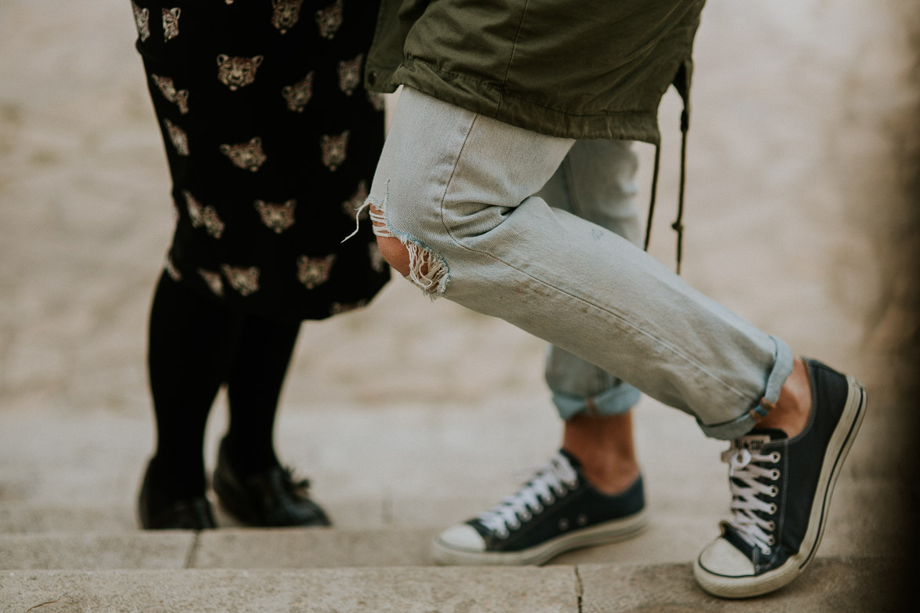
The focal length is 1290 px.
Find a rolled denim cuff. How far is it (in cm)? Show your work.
Position in the image: (757, 409)
Edges: (722, 439), (791, 350)
Apparent size = sqrt((791 - 722)^2 + (439 - 350)^2) = 113 px
Real size: about 11.7 cm
Distance = focal length * real size / apparent size = 1290 * 11.7 / 113 = 133.6 cm
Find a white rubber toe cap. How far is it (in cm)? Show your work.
Position in the image: (725, 560)
Edges: (702, 553), (754, 571)
Apparent size = sqrt((754 - 702)^2 + (571 - 553)^2) = 55 px
Real size: about 5.7 cm
Distance = focal length * real size / apparent size = 1290 * 5.7 / 55 = 133.7 cm
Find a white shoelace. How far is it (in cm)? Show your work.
Position in the image: (750, 497)
Edges: (746, 448), (765, 554)
Apparent size = sqrt((765 - 746)^2 + (554 - 448)^2) = 108 px
Real size: about 11.4 cm
Distance = focal length * real size / apparent size = 1290 * 11.4 / 108 = 136.2 cm
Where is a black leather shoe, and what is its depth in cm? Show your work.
Position in the image: (266, 496)
Edges: (214, 478), (329, 519)
Apparent size = sqrt((329 - 214)^2 + (519 - 478)^2) = 122 px
Real size: about 16.6 cm
Distance = focal length * real size / apparent size = 1290 * 16.6 / 122 = 175.5 cm
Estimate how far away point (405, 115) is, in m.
1.230
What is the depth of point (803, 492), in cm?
135.5
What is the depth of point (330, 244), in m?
1.505
